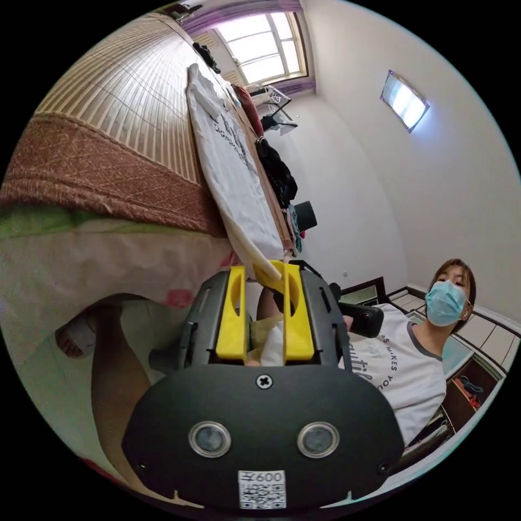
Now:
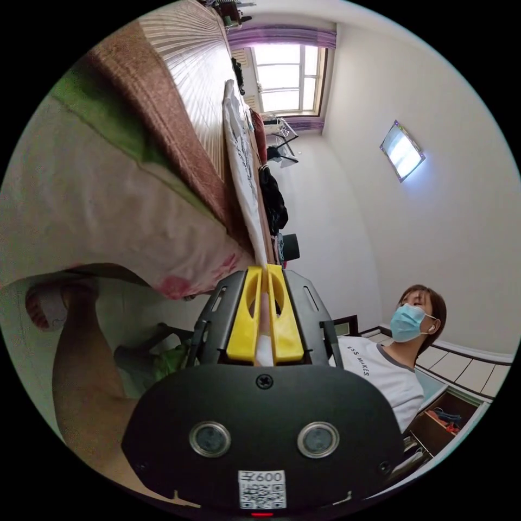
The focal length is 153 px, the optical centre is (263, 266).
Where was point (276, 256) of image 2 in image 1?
[291, 230]
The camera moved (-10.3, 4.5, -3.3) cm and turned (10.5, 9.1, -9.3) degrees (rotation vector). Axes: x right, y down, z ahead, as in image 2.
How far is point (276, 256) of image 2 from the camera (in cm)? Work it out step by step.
In image 1: (291, 230)
Lens distortion: small
With the camera's turn undone = (291, 230) rotated by (-10.5, -9.1, 9.3) degrees = (269, 262)
Parallax in x = 269 − 276 = -7 px, too small to triangulate
Estimated depth ≈ 240.5 cm
